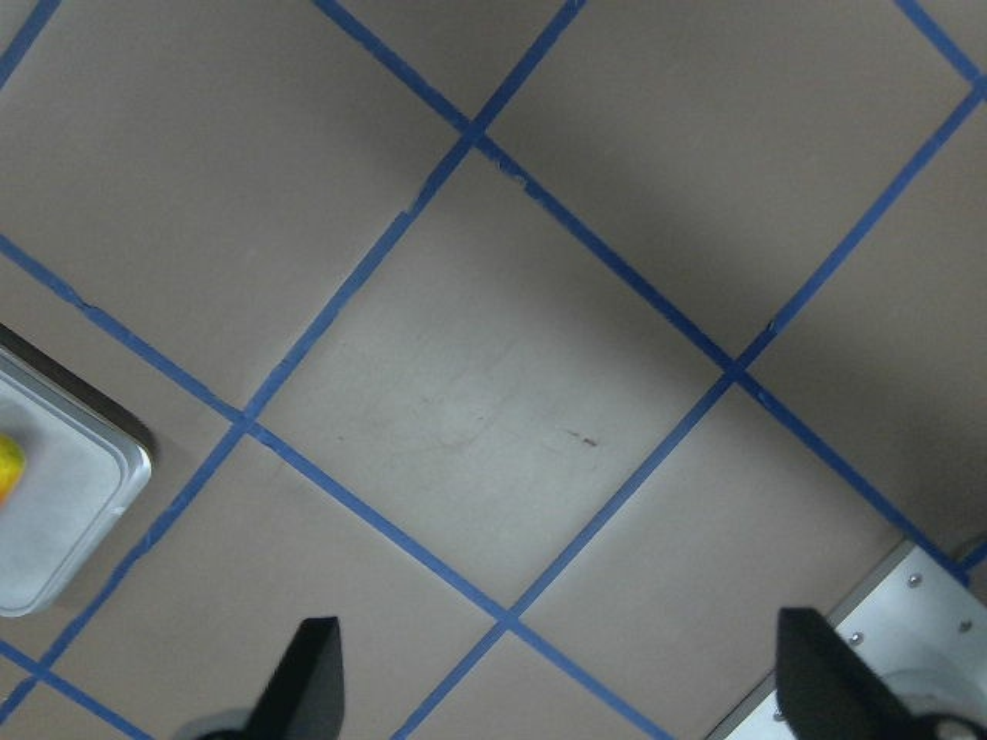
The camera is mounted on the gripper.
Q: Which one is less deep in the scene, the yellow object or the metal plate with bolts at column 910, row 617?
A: The yellow object.
